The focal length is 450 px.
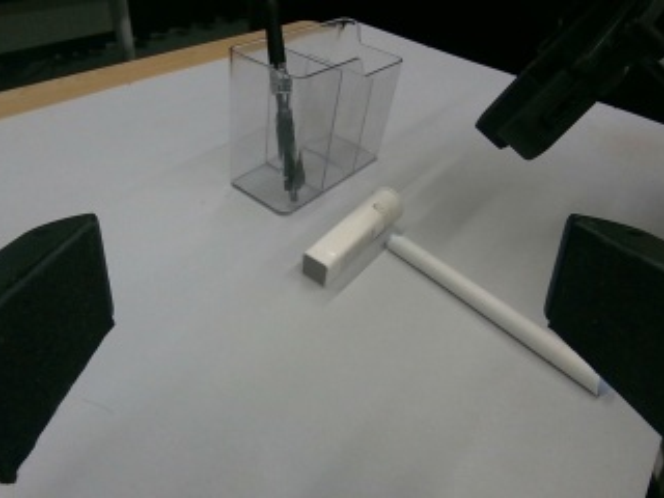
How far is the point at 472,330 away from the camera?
0.875 ft

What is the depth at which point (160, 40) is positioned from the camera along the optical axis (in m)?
2.30

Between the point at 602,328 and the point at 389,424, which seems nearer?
the point at 602,328

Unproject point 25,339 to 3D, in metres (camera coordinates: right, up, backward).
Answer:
(-0.044, -0.013, -0.061)

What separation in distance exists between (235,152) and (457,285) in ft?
0.57

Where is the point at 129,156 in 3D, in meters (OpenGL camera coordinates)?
(-0.163, 0.074, -0.351)

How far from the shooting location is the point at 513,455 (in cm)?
21.4

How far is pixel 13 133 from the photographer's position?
0.35 metres

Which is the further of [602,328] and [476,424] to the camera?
[476,424]

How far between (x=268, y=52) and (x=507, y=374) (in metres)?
0.24

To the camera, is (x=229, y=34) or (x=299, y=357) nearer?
(x=299, y=357)

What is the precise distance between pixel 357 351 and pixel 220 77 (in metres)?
0.37

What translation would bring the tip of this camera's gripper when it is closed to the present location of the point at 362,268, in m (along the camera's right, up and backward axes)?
(0.018, -0.011, -0.180)

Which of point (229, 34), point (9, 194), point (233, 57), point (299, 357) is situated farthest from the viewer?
point (229, 34)

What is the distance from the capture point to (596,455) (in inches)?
8.69

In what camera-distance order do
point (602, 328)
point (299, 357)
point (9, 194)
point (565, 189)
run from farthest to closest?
1. point (565, 189)
2. point (9, 194)
3. point (299, 357)
4. point (602, 328)

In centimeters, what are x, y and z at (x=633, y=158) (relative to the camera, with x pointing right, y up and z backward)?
(29.3, 8.8, -46.0)

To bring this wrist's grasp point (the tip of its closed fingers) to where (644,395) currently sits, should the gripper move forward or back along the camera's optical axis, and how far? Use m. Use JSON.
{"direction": "back", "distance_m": 0.036}

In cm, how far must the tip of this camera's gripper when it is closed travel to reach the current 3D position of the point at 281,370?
13.3

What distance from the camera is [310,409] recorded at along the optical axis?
21.4 centimetres

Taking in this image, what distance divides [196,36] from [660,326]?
8.962 ft

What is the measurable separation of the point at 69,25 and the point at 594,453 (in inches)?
75.52

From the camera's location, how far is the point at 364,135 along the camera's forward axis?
1.159 ft

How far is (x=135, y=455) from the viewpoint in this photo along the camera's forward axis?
185mm

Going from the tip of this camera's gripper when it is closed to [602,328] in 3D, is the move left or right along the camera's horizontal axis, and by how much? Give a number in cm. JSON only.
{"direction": "right", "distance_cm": 4.6}

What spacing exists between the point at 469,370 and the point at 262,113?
0.19m

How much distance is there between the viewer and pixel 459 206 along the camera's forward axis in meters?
0.36
